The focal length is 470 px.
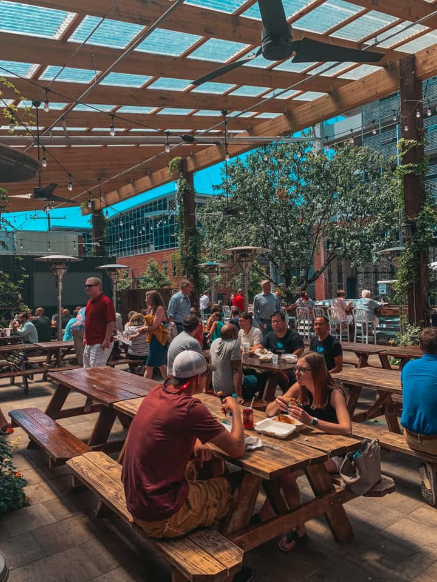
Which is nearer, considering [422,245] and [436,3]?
[436,3]

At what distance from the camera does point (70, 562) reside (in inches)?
100.0

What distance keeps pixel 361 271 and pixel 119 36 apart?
2189 cm

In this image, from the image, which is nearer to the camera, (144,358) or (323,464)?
(323,464)

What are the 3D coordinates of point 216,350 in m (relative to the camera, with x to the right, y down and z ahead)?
(-0.02, 0.61, 4.81)

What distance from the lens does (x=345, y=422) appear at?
2.73m

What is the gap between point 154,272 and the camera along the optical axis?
86.3 ft

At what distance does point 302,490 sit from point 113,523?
53.6 inches

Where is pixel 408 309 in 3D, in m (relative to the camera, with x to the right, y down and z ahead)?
(3.36, 0.33, 8.23)

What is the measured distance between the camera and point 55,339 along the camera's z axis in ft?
44.3

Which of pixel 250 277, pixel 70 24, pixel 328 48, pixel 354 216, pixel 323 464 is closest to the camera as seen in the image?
pixel 323 464

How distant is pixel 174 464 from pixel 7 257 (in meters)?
17.6

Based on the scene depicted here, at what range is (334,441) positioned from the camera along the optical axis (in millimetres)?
2494

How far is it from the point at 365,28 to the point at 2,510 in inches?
296

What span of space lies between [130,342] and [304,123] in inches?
241

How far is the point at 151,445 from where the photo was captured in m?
2.06

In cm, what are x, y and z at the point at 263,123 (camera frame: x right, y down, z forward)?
(106, -399, 1110)

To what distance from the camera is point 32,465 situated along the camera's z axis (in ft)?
13.4

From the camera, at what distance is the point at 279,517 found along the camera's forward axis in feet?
7.63

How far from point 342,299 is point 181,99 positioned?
5653 mm

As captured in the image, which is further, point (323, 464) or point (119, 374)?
point (119, 374)

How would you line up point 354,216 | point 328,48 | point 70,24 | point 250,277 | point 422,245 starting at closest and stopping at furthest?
point 328,48 → point 70,24 → point 422,245 → point 354,216 → point 250,277

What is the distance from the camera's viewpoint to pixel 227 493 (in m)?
2.36
